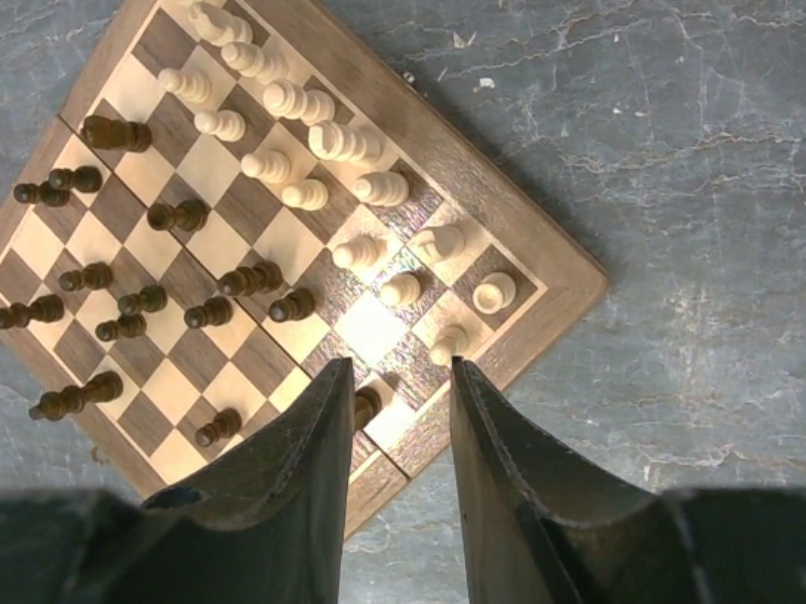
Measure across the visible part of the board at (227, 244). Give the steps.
Actual size: about 28.4 cm
Opposite edges: (70, 96), (441, 446)
Apparent size = sqrt((441 - 70)^2 + (446 - 96)^2) = 510 px
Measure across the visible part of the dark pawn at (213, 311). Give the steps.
Actual size: about 2.7 cm
Opposite edges: (184, 319), (231, 307)
Apparent size = sqrt((231 - 184)^2 + (319 - 307)^2) = 49 px
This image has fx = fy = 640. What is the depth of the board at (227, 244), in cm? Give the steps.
Distance from the camera = focal length * actual size / apparent size = 640 * 28.4 / 510 = 35.6 cm
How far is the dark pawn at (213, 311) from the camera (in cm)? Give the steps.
Distance from the camera = focal length * actual size / apparent size = 640 * 2.7 / 49 = 35.3 cm
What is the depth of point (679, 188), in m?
0.298
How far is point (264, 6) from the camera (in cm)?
31.9
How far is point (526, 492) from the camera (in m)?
0.074
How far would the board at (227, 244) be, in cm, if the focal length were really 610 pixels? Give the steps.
Distance from the camera = focal length * actual size / apparent size = 610 * 28.4 / 510 = 34.0 cm
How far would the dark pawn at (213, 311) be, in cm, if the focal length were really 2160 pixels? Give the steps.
Distance from the camera = focal length * actual size / apparent size = 2160 * 2.7 / 49 = 119.0 cm
